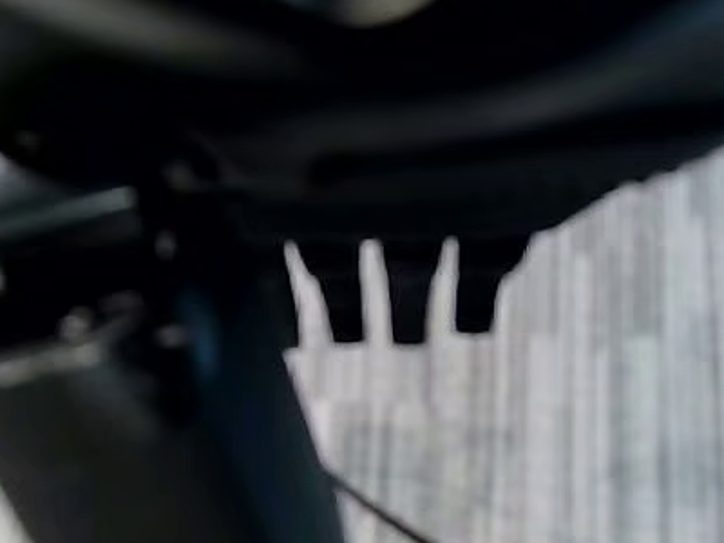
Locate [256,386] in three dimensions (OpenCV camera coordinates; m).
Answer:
(-0.012, 0.013, 0.063)

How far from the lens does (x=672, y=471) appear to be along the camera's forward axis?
0.59 meters

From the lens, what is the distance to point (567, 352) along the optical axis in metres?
0.66

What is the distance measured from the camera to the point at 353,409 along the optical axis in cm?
66.0

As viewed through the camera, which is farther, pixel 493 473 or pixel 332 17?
pixel 493 473

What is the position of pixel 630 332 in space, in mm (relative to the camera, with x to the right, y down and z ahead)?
(337, 75, 659)

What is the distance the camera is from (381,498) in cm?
61.6

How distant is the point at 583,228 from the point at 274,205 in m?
0.72

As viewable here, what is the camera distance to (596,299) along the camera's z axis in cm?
67.9

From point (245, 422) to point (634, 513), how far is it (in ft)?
2.19

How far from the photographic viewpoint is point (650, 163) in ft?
0.20

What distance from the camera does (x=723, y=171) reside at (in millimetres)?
727

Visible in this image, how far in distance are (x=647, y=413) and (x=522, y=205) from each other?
66.5 cm

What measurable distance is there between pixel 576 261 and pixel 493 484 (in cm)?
30.6

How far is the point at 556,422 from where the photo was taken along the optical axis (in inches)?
24.67

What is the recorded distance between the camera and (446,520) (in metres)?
0.60

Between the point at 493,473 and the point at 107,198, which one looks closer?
the point at 107,198

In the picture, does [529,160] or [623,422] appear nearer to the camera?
[529,160]

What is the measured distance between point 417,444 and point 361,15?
630 mm

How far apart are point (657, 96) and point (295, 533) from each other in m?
0.06

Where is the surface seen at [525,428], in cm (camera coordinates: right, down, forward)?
(19.8, 18.8, 62.8)
